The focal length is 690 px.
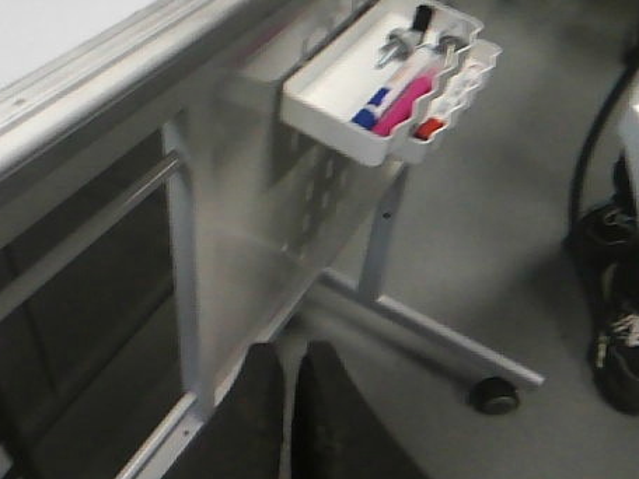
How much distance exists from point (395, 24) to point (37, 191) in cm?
43.4

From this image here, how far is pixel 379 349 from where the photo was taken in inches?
49.25

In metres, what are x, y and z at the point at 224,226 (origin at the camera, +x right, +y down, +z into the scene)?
(-0.066, -0.009, 0.481)

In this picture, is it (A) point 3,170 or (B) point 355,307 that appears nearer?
(A) point 3,170

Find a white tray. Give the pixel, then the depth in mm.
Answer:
(397, 98), 510 mm

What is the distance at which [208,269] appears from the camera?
48.7 centimetres

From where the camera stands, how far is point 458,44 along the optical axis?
22.38 inches

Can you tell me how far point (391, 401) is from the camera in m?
1.185

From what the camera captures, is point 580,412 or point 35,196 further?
point 580,412

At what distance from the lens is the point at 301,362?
107 millimetres

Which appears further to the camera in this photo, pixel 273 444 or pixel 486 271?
pixel 486 271

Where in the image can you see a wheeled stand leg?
[488,385]

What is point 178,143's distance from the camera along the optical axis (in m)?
0.374

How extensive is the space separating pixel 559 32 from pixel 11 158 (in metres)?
2.245

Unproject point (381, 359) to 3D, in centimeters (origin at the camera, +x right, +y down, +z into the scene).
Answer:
(10.9, 21.0, 123.8)

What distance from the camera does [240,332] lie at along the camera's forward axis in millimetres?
629

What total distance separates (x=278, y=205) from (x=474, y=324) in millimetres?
843

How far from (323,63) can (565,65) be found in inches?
68.35

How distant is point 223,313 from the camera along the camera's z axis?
56.0 centimetres
